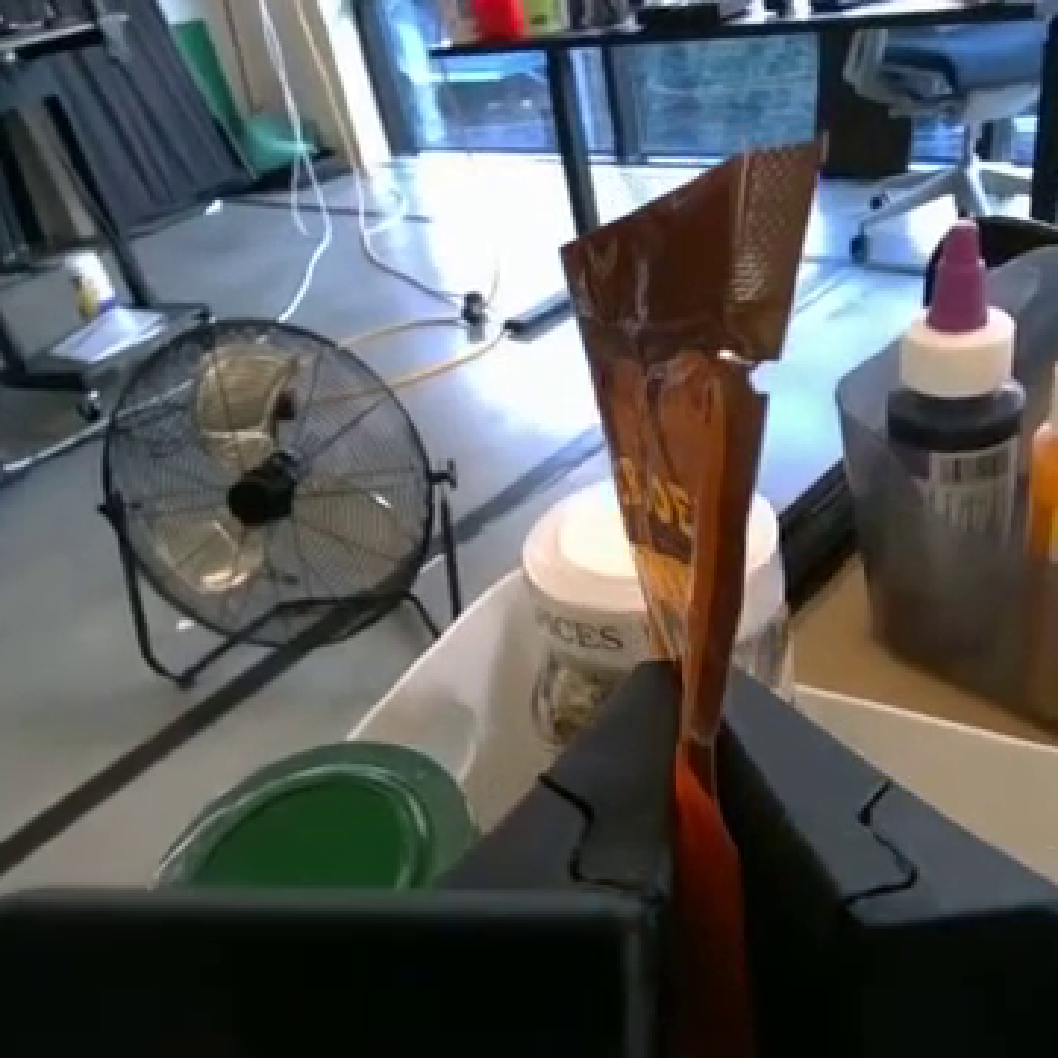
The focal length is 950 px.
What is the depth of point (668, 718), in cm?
8.8
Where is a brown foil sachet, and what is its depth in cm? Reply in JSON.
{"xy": [677, 351], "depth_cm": 8.5}
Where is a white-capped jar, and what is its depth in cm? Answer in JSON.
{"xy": [615, 601], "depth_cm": 15.1}
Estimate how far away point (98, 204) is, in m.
2.92
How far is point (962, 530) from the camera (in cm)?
24.3
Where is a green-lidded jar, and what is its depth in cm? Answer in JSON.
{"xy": [327, 824], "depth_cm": 12.2}
